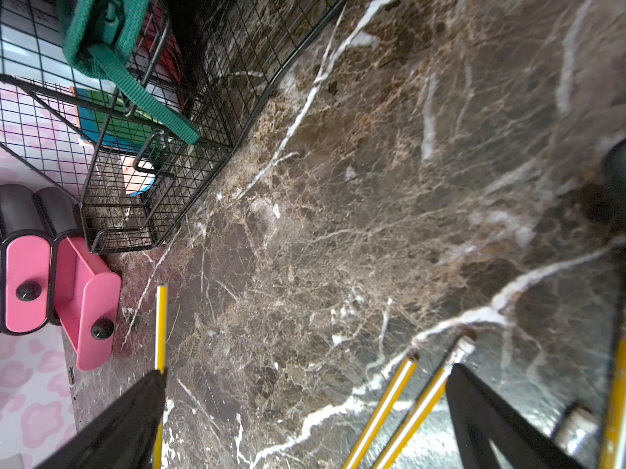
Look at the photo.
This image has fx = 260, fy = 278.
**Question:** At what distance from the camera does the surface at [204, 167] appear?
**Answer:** The depth is 26.5 cm.

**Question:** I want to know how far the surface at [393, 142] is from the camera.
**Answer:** 16.1 cm.

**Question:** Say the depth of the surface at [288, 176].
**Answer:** Looks like 20.5 cm.

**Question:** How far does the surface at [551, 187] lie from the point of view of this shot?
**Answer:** Roughly 12.5 cm.

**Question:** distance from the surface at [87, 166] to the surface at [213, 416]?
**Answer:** Best guess: 55.0 cm.

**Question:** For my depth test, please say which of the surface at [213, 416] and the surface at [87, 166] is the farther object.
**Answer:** The surface at [87, 166] is further.

